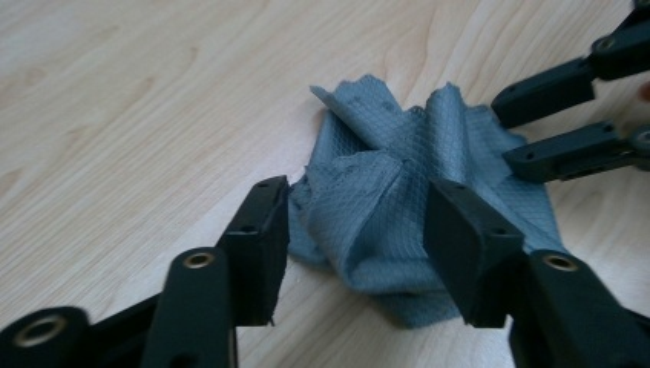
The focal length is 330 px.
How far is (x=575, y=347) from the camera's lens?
0.047 m

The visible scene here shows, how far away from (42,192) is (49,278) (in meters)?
0.048

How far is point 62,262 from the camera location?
15.1 centimetres

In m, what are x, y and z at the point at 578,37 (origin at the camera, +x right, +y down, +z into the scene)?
(0.155, -0.090, 0.202)

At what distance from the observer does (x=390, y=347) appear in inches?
5.15

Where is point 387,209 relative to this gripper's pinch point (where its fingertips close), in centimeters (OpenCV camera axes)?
(1.1, 0.1, 0.0)

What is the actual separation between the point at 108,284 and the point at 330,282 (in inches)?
3.86

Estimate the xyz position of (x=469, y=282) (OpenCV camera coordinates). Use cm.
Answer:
(3.2, 2.2, 7.4)

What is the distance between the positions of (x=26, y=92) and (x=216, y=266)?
21.8 centimetres

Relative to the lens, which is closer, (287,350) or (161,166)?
(287,350)

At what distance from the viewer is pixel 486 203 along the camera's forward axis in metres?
0.083

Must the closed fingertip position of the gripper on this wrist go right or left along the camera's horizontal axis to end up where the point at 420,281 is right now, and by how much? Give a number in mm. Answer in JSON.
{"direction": "right", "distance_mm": 20}

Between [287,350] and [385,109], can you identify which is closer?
[287,350]

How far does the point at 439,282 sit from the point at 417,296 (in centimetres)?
3.4

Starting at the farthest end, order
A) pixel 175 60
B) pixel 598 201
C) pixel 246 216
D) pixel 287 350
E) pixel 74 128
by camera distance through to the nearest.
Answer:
pixel 175 60
pixel 74 128
pixel 598 201
pixel 287 350
pixel 246 216

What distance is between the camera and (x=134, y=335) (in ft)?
0.209

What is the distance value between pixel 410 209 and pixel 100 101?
0.187 meters

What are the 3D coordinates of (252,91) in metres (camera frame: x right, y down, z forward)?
(-0.042, -0.054, 0.192)

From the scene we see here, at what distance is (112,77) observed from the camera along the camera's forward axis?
0.202 meters

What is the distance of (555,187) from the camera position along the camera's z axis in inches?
6.24

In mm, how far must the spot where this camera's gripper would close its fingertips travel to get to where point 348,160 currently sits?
27

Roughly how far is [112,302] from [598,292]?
0.166 metres

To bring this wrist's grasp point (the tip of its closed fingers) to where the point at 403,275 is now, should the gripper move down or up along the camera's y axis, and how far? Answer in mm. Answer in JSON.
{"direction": "down", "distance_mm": 21}

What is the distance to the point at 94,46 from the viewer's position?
215 millimetres

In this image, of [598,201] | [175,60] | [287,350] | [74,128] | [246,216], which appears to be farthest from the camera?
[175,60]

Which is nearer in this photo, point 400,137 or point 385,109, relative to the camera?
point 400,137

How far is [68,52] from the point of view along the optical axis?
0.212m
